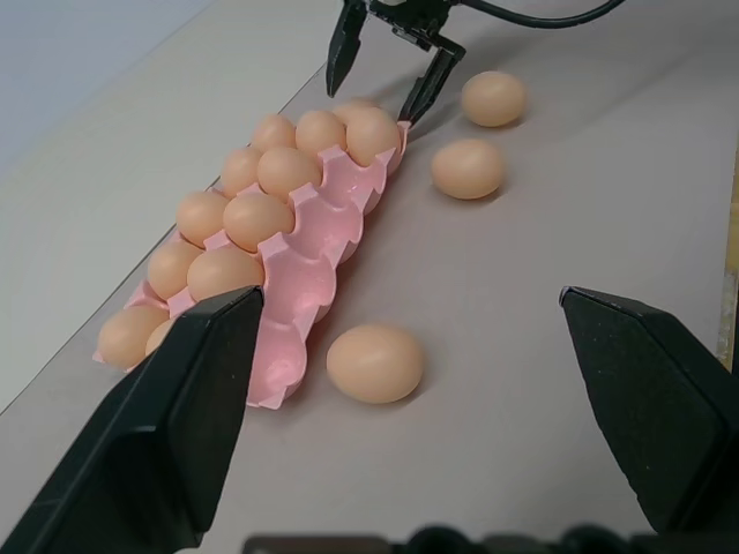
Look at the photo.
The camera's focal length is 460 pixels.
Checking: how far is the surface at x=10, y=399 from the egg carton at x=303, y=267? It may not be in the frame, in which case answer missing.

Around 22.8 centimeters.

